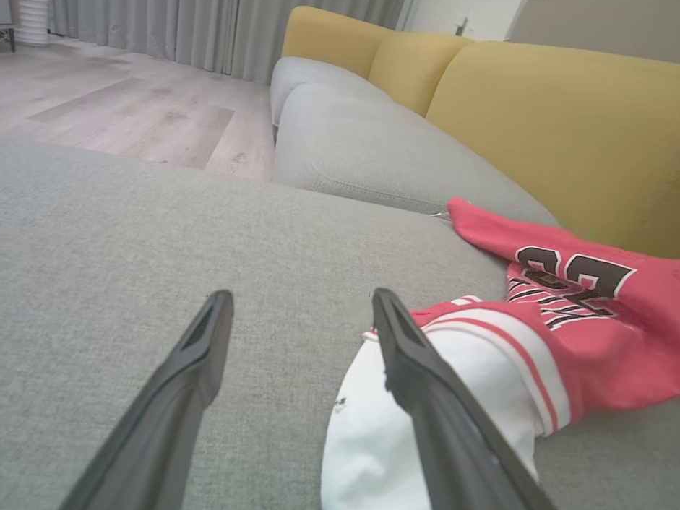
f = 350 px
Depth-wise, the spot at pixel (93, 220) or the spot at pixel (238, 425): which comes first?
The spot at pixel (238, 425).

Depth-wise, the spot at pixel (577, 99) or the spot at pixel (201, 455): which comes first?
The spot at pixel (201, 455).

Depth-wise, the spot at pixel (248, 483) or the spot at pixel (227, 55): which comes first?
The spot at pixel (248, 483).

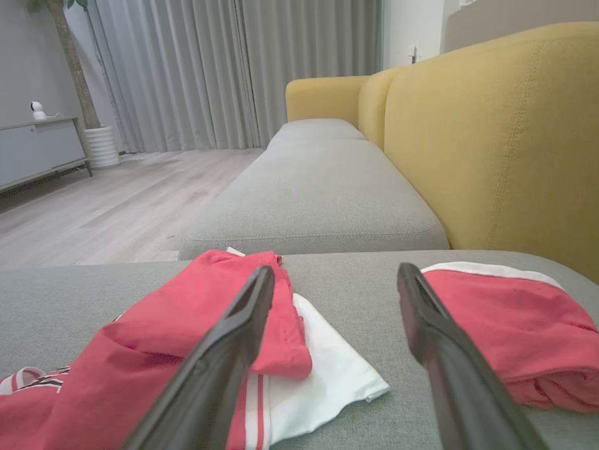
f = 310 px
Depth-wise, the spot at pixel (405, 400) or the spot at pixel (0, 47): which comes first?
The spot at pixel (405, 400).

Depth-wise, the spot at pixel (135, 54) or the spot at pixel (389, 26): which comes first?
The spot at pixel (389, 26).

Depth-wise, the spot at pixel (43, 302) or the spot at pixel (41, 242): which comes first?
The spot at pixel (43, 302).

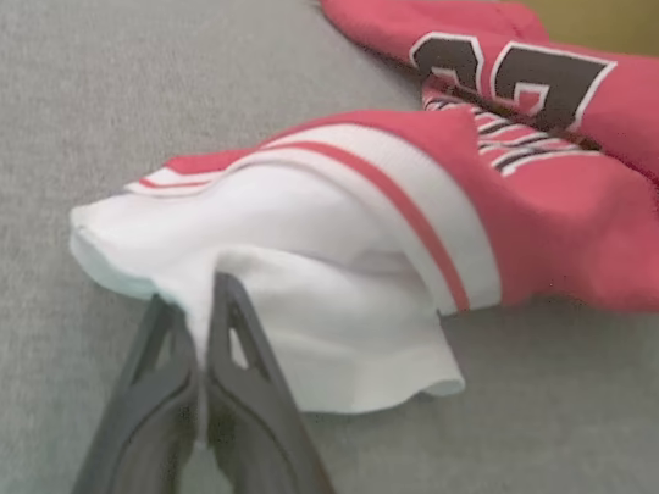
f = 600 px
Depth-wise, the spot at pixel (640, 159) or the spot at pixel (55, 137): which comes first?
The spot at pixel (55, 137).

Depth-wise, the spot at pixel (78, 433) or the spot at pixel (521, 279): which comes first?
The spot at pixel (78, 433).

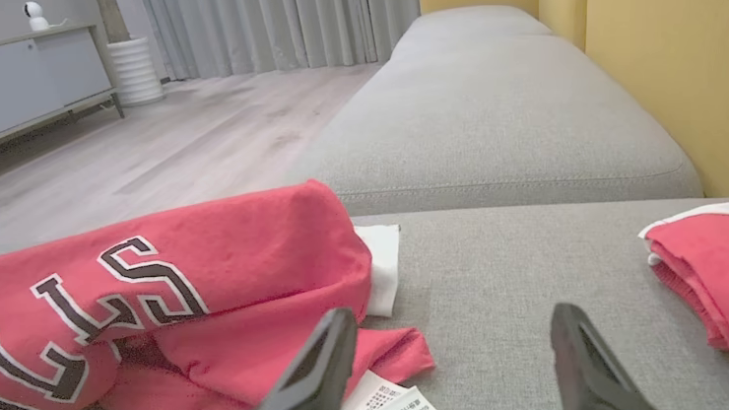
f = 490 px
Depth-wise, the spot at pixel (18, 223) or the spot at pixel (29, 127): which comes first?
The spot at pixel (18, 223).

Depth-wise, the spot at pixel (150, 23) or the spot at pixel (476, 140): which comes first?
The spot at pixel (476, 140).

